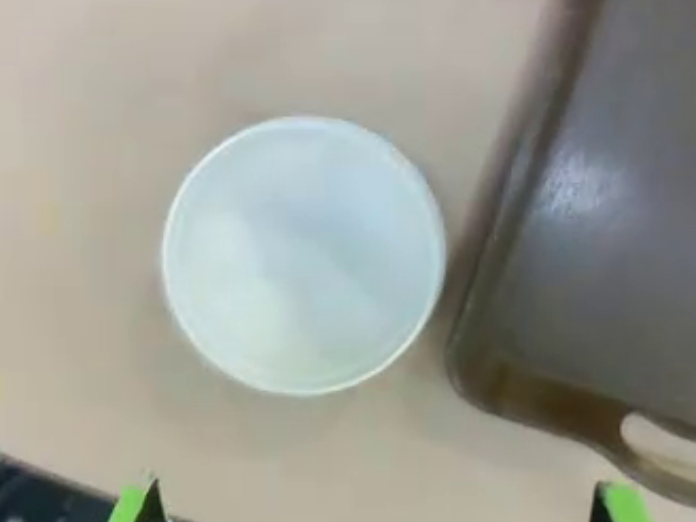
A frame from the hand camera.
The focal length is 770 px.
Query: What's the camera depth reading for the spot at pixel column 569, row 5 in cm? Format: JSON
Result: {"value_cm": 32.5}
Query: Depth estimate for the spot at pixel column 446, row 7, please. Give it in cm. Format: JSON
Result: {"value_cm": 32.7}
Query: What's the camera depth reading for the spot at pixel column 279, row 325 in cm? Format: JSON
Result: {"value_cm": 34.9}
Query: How far does the spot at pixel column 83, row 119 lie from the point of view of this shot in cm? Format: JSON
Result: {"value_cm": 33.9}
